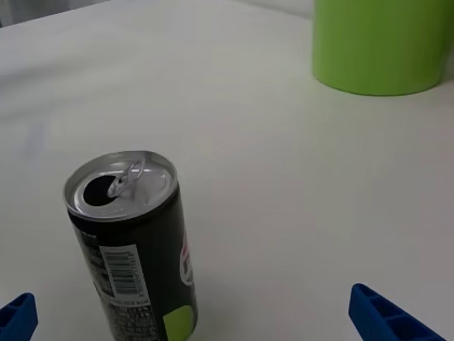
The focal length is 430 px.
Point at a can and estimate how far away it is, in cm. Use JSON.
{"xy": [129, 224], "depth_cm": 17.4}
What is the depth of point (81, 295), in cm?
27.1
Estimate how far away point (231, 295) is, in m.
0.260
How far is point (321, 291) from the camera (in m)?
0.256
